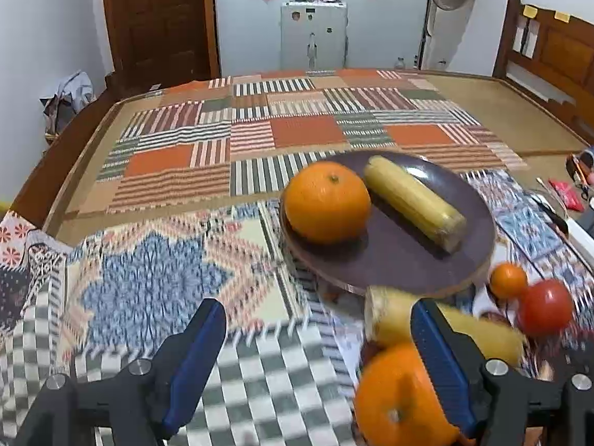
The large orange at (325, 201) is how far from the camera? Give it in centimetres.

It's 23.0 centimeters away.

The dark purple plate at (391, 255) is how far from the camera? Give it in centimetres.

It's 25.7 centimeters away.

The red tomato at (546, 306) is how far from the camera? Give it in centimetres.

It's 18.1 centimeters away.

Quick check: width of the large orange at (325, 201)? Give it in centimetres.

Just about 6.5 centimeters.

